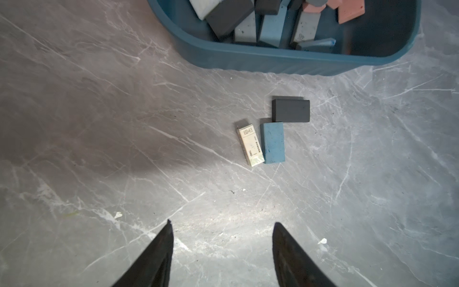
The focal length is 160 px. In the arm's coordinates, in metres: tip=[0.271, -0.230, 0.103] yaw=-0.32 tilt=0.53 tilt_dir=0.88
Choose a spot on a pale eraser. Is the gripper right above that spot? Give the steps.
Pale eraser: at (246, 133)
Going straight down, the gripper lands at: (208, 190)
Offset right in the picture: about 0.039 m
Offset up in the picture: about 0.060 m
Picture right, in the arm's axes = (cos(yaw), sin(yaw)) = (cos(-0.32), sin(-0.32)) = (0.949, -0.315)
Picture up, in the arm's axes = (-sin(yaw), cos(yaw)) = (0.315, 0.949)
Move = offset right * picture right + offset up * picture up = 0.039 * (0.949, -0.315) + 0.060 * (0.315, 0.949) = (0.056, 0.045) m
Goal = tip + move = (0.271, -0.230) + (0.056, 0.045) = (0.327, -0.185) m
Length of the move = sqrt(0.056^2 + 0.045^2) = 0.072 m
Lined up (within 0.02 m)? 0.072 >= 0.02, so no
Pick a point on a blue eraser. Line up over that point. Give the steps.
Blue eraser: at (273, 147)
Going straight down, the gripper lands at: (208, 190)
Offset right in the picture: about 0.072 m
Offset up in the picture: about 0.045 m
Picture right, in the arm's axes = (cos(yaw), sin(yaw)) = (cos(-0.32), sin(-0.32)) = (0.949, -0.315)
Picture up, in the arm's axes = (-sin(yaw), cos(yaw)) = (0.315, 0.949)
Move = offset right * picture right + offset up * picture up = 0.072 * (0.949, -0.315) + 0.045 * (0.315, 0.949) = (0.083, 0.020) m
Goal = tip + move = (0.271, -0.230) + (0.083, 0.020) = (0.354, -0.210) m
Length of the move = sqrt(0.083^2 + 0.020^2) = 0.085 m
Lined up before the move (within 0.02 m)? 0.085 >= 0.02, so no
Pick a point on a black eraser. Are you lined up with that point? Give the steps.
Black eraser: at (290, 111)
Going straight down, the gripper lands at: (208, 190)
Offset right in the picture: about 0.094 m
Offset up in the picture: about 0.085 m
Picture right, in the arm's axes = (cos(yaw), sin(yaw)) = (cos(-0.32), sin(-0.32)) = (0.949, -0.315)
Picture up, in the arm's axes = (-sin(yaw), cos(yaw)) = (0.315, 0.949)
Move = offset right * picture right + offset up * picture up = 0.094 * (0.949, -0.315) + 0.085 * (0.315, 0.949) = (0.116, 0.051) m
Goal = tip + move = (0.271, -0.230) + (0.116, 0.051) = (0.387, -0.179) m
Length of the move = sqrt(0.116^2 + 0.051^2) = 0.127 m
Lined up (within 0.02 m)? 0.127 >= 0.02, so no
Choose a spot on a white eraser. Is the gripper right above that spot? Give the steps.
White eraser: at (203, 11)
Going straight down, the gripper lands at: (208, 190)
Offset right in the picture: about -0.007 m
Offset up in the picture: about 0.178 m
Picture right, in the arm's axes = (cos(yaw), sin(yaw)) = (cos(-0.32), sin(-0.32)) = (0.949, -0.315)
Picture up, in the arm's axes = (-sin(yaw), cos(yaw)) = (0.315, 0.949)
Move = offset right * picture right + offset up * picture up = -0.007 * (0.949, -0.315) + 0.178 * (0.315, 0.949) = (0.049, 0.171) m
Goal = tip + move = (0.271, -0.230) + (0.049, 0.171) = (0.320, -0.059) m
Length of the move = sqrt(0.049^2 + 0.171^2) = 0.178 m
Lined up (within 0.02 m)? 0.178 >= 0.02, so no
